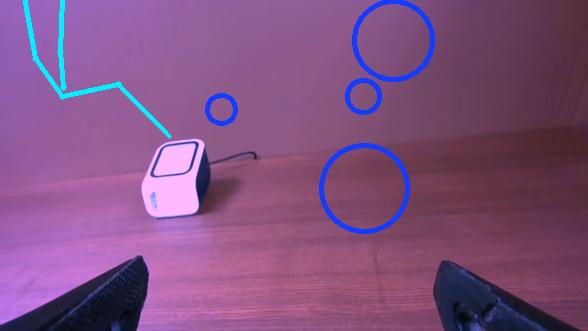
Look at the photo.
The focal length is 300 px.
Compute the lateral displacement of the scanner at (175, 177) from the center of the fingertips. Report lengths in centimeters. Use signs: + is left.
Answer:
18.3
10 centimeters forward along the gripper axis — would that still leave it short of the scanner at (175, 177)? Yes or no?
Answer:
Yes.
